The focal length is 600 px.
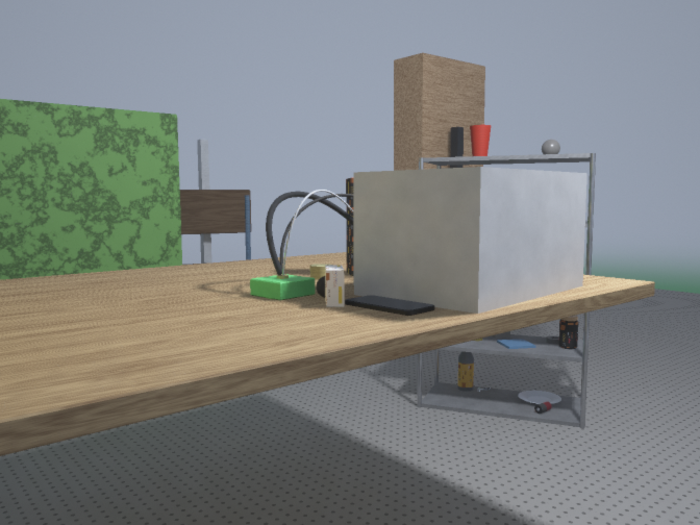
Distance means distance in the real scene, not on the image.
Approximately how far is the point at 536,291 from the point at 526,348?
4.101 feet

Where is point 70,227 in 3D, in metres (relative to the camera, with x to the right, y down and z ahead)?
(-1.081, -0.135, 2.318)

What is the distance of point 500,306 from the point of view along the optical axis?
0.95 m

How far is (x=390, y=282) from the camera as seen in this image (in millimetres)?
1024

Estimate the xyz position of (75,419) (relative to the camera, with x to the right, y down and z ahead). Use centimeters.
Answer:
(-23.7, 13.5, 51.7)

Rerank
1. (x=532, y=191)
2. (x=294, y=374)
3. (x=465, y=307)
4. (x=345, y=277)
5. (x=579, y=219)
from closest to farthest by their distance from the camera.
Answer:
(x=294, y=374), (x=465, y=307), (x=532, y=191), (x=579, y=219), (x=345, y=277)

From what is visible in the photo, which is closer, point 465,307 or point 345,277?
point 465,307

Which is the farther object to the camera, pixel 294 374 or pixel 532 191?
pixel 532 191

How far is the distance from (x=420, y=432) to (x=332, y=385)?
1.996 feet

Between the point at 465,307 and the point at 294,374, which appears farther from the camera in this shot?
the point at 465,307

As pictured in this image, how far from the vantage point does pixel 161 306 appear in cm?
97.7

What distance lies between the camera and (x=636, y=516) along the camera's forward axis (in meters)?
1.52

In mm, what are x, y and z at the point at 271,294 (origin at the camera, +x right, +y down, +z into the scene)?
(-137, 55, 1043)

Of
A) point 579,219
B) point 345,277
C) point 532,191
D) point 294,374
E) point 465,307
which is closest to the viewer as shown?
point 294,374

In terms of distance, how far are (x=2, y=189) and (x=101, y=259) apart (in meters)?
0.43

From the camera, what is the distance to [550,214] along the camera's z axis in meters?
1.05

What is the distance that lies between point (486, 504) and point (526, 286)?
2.714 ft

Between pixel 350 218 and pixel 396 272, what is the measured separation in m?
0.30

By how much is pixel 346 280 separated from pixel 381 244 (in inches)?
10.16

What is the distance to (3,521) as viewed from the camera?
151.1cm

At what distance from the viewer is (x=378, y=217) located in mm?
1030

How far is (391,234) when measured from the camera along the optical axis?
39.89 inches

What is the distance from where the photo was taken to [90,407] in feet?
1.72
